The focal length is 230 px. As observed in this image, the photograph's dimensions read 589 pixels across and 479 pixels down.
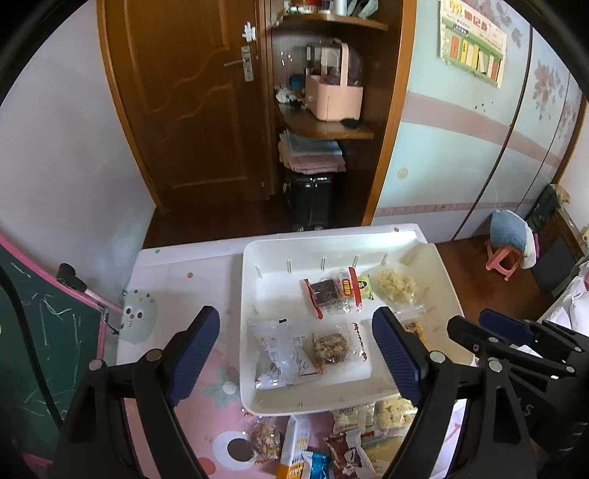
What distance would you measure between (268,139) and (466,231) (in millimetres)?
1454

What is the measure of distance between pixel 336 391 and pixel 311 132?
0.739m

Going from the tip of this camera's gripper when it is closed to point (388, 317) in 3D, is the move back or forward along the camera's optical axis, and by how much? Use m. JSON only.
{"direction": "back", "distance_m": 0.032}

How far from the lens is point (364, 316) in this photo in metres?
0.356

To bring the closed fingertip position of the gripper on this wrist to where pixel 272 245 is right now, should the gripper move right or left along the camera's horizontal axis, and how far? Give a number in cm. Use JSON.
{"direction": "left", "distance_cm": 3.1}

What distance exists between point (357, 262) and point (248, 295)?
0.207 metres

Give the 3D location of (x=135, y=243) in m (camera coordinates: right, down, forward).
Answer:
(-0.964, -0.037, 1.143)

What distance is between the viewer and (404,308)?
13.17 inches

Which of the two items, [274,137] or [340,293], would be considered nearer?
[340,293]

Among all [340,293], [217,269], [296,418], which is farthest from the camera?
[217,269]

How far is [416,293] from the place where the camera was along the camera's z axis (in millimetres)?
351

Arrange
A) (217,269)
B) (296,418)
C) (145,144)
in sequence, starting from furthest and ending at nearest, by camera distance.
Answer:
(145,144)
(217,269)
(296,418)

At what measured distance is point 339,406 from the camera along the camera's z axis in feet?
0.672

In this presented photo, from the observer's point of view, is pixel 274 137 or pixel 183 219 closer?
pixel 274 137

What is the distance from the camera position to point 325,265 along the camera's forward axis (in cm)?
40.4

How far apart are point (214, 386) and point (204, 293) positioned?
168 mm

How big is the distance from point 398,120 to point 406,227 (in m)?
0.397

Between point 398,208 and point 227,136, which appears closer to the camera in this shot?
point 398,208

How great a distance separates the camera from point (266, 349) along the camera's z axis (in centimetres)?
26.7

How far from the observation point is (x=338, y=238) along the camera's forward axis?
0.354 metres

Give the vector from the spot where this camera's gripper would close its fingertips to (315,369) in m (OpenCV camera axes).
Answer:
(0.032, 0.133, 0.158)

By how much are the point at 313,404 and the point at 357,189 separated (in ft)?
2.870

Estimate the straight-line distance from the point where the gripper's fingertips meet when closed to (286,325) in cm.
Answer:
17.3

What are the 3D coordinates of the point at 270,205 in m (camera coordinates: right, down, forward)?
(-0.150, -0.301, 1.501)

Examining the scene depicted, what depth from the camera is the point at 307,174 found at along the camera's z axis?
101.7 centimetres

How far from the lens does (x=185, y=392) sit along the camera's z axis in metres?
0.071

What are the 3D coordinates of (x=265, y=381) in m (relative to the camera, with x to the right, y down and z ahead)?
(-0.038, 0.178, 0.268)
